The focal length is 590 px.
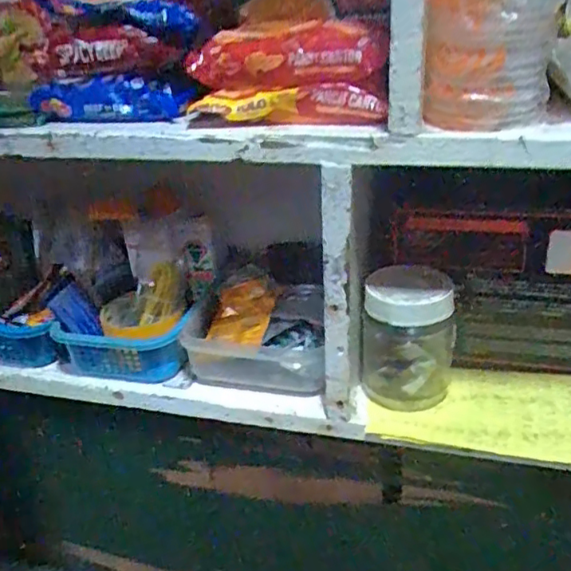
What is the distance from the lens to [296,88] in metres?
0.40

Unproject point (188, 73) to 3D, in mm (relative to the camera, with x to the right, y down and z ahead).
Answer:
(-68, -148, 413)

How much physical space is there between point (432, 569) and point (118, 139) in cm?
85.1

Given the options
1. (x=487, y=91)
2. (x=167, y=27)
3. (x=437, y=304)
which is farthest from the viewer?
(x=437, y=304)

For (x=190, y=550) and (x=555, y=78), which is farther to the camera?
(x=190, y=550)

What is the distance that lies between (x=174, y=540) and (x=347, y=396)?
2.236 feet

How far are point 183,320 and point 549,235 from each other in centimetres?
31.9

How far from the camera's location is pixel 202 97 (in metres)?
0.41

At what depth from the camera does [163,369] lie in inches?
21.37

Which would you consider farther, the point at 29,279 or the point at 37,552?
the point at 37,552

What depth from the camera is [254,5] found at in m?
0.46

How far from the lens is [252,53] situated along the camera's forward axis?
0.40 metres

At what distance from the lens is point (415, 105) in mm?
359

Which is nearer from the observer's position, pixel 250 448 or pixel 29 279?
pixel 29 279

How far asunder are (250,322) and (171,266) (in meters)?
0.10

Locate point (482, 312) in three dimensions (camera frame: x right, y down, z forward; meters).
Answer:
(0.169, 0.023, 0.506)

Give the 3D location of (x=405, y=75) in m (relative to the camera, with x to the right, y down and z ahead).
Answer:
(0.072, -0.127, 0.356)

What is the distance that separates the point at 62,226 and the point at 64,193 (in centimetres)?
7.6

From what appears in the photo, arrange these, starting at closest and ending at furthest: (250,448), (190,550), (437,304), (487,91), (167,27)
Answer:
(487,91)
(167,27)
(437,304)
(250,448)
(190,550)

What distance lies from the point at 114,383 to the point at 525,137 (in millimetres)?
418

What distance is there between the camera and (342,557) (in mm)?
981

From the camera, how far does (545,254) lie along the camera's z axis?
47.3cm

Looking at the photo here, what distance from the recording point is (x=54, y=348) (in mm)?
570
